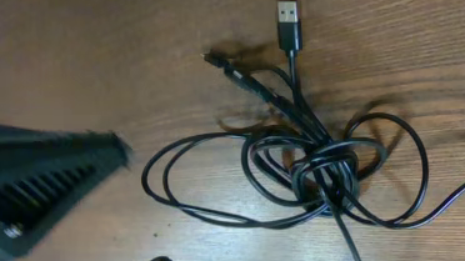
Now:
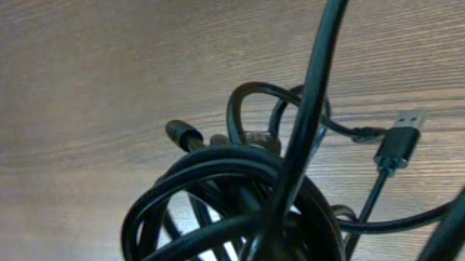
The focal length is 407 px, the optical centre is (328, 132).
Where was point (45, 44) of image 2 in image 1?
[1, 58]
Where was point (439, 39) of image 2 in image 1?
[364, 23]
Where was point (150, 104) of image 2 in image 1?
[105, 111]
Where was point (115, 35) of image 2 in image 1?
[61, 45]
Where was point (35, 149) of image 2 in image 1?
hidden
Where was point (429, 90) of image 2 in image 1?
[361, 78]
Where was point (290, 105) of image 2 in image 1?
hidden
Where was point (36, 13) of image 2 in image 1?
out of view
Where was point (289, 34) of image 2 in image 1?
[220, 30]
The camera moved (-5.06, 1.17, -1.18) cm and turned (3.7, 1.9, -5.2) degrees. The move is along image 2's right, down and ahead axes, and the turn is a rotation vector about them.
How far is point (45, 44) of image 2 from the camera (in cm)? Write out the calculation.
Match in image 1: (1, 58)
Lens distortion: too large to triangulate
Depth by eye ≈ 43.9 cm
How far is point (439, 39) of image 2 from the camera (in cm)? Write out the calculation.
Match in image 1: (364, 23)
Lens distortion: small
Without the rotation = (364, 23) rotated by (-3.7, -1.9, 5.2) degrees = (358, 54)
Shift in x = 358 - 439 = -81 px
Pixels from centre = 358 - 328 = 30 px
Depth = (focal length · move right - pixels from centre · move ahead) / shift = (407 · (-5.06) - 30 · (-1.18)) / (-81) = (-2059.42 - (-35.4)) / (-81) = -2024.02 / (-81) = 25.0 cm
